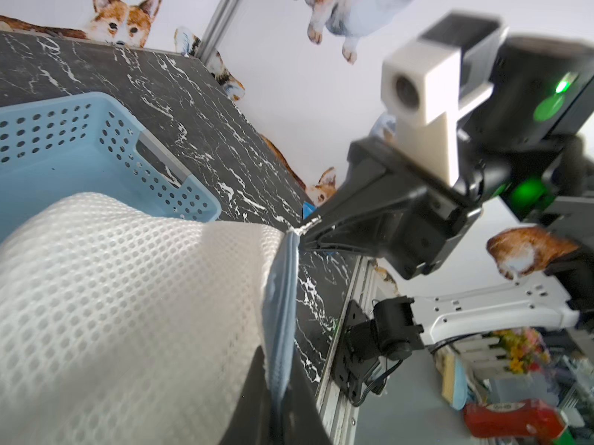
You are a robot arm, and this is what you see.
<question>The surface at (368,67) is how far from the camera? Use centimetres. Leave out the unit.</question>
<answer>59.6</answer>
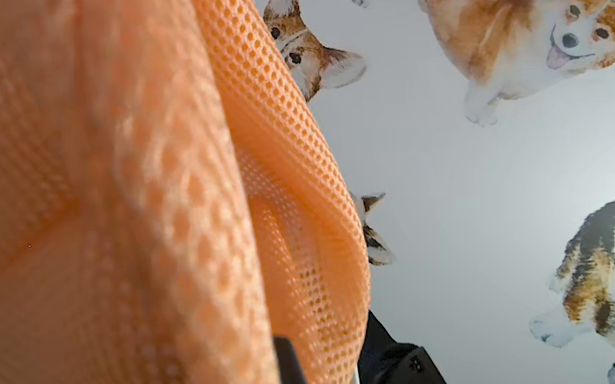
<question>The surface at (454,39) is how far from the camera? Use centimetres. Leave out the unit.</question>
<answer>75.0</answer>
